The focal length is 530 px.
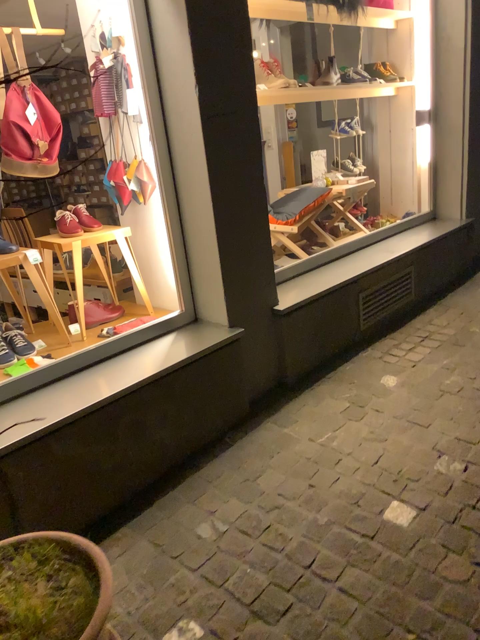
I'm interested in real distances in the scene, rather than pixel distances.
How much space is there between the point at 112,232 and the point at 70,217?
216 mm

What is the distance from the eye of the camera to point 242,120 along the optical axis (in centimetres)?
228

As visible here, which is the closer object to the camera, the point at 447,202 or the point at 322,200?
the point at 322,200

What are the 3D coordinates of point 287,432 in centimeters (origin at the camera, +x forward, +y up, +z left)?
(233, -53, -21)

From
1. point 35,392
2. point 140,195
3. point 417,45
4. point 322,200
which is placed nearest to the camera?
point 35,392

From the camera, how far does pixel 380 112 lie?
13.7 feet

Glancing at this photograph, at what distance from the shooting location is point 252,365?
8.32 feet

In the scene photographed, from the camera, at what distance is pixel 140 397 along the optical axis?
6.62 ft

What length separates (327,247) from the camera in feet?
11.1

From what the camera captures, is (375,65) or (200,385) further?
(375,65)

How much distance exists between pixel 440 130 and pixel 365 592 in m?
3.39

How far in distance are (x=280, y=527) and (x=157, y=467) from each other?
23.0 inches

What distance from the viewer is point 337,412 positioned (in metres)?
2.43

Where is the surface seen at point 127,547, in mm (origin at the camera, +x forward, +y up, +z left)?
(1804, -797, 379)

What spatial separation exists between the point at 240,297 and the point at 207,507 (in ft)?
3.08

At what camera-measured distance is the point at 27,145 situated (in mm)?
2379

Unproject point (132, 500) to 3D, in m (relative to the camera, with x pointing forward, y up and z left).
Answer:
(2.03, -0.72, 0.41)

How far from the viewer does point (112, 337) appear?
234 cm

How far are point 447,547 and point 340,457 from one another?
1.82ft

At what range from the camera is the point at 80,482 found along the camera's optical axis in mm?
1891

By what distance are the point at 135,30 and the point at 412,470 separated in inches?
81.5

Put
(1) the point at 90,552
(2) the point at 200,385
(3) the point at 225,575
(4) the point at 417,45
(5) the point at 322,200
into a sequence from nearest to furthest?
(1) the point at 90,552, (3) the point at 225,575, (2) the point at 200,385, (5) the point at 322,200, (4) the point at 417,45

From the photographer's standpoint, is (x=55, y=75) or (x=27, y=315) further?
(x=27, y=315)
